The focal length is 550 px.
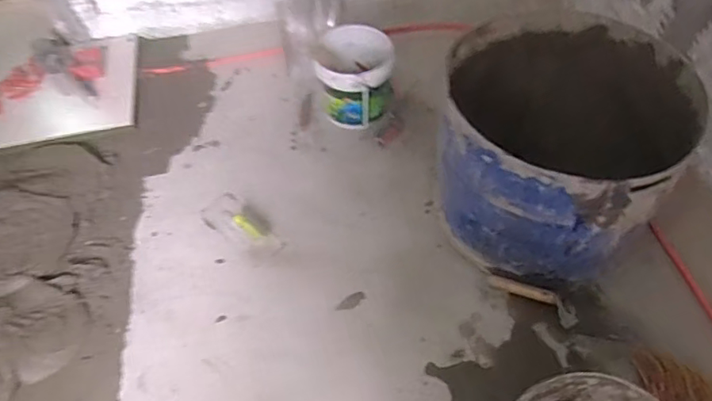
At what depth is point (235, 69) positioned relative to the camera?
182.7 cm

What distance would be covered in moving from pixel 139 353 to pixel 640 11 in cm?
166.3

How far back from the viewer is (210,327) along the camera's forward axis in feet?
4.53

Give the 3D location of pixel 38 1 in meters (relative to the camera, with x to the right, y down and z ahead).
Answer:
(-1.032, -0.648, 1.771)

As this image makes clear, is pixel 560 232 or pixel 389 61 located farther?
pixel 389 61

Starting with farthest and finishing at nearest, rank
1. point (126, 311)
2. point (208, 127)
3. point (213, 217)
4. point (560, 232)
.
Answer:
point (208, 127)
point (213, 217)
point (126, 311)
point (560, 232)

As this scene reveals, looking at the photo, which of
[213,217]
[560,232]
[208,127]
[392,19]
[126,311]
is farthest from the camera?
[392,19]

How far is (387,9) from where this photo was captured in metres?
2.04

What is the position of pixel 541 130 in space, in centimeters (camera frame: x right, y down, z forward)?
(48.7, -18.5, 143.5)

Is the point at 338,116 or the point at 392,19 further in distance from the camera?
the point at 392,19

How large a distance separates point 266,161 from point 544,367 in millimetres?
963

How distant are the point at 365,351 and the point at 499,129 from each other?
0.69 meters

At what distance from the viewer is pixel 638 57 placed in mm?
1261

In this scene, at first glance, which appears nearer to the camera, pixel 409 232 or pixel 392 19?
pixel 409 232

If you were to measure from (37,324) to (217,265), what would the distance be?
1.483ft

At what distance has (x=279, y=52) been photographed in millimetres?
1860

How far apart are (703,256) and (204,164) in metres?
1.45

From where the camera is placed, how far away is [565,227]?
1.16 m

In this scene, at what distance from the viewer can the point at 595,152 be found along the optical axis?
137.0cm

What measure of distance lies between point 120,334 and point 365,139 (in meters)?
0.87

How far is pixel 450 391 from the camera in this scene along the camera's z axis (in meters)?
1.26

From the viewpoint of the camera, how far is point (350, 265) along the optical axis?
145.0 cm

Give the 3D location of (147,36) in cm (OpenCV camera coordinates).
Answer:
(-73.3, -57.7, 192.0)
